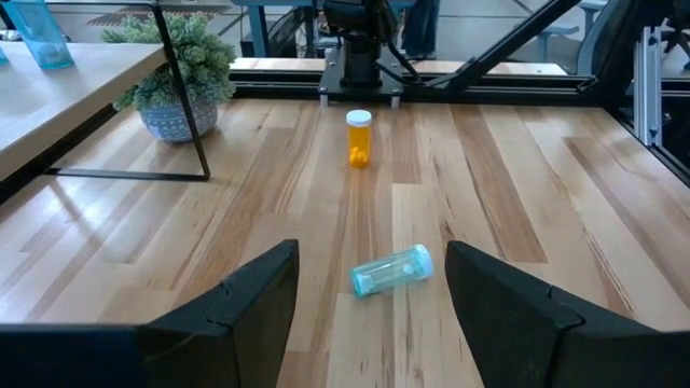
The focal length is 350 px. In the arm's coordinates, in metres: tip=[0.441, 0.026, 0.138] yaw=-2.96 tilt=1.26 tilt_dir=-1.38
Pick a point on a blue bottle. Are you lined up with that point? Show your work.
Blue bottle: at (391, 273)
Where the gripper would land if lowered vertically: below the picture
Gap right in the picture ≈ 0.020 m
Gap up in the picture ≈ 0.106 m
Picture right, in the arm's axes = (cos(yaw), sin(yaw)) = (cos(-2.96), sin(-2.96)) = (-0.984, -0.181)
Picture up, in the arm's axes = (-sin(yaw), cos(yaw)) = (0.181, -0.984)
Move = gap right × picture right + gap up × picture up = 0.020 × (-0.984, -0.181) + 0.106 × (0.181, -0.984) = (0.000, -0.108) m
Target = tip + move = (0.441, 0.026) + (0.000, -0.108) = (0.441, -0.082) m
Distance to move = √(0.000² + (-0.108)²) = 0.108 m
Lined up (within 0.02 m)? 0.108 ≥ 0.02, so no
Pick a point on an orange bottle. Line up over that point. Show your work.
Orange bottle: at (360, 135)
Where the gripper would land if lowered vertically: below the picture
Gap right in the picture ≈ 0.000 m
Gap up in the picture ≈ 0.268 m
Picture right, in the arm's axes = (cos(yaw), sin(yaw)) = (cos(-2.96), sin(-2.96)) = (-0.984, -0.181)
Picture up, in the arm's axes = (-sin(yaw), cos(yaw)) = (0.181, -0.984)
Move = gap right × picture right + gap up × picture up = 0.000 × (-0.984, -0.181) + 0.268 × (0.181, -0.984) = (0.049, -0.264) m
Target = tip + move = (0.441, 0.026) + (0.049, -0.264) = (0.490, -0.238) m
Distance to move = √(0.049² + (-0.264)²) = 0.269 m
Lined up before the move (within 0.02 m)? 0.269 ≥ 0.02, so no
